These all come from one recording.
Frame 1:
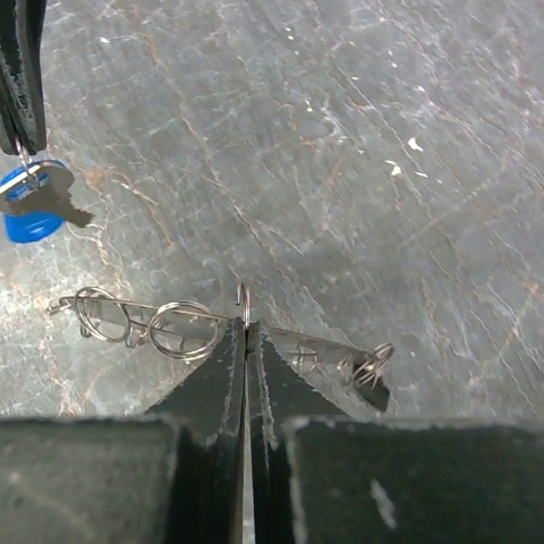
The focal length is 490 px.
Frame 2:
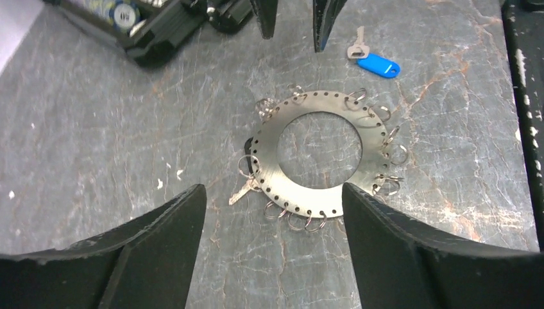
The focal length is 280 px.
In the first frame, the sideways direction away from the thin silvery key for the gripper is right.
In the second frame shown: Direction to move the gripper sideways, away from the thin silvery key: left.
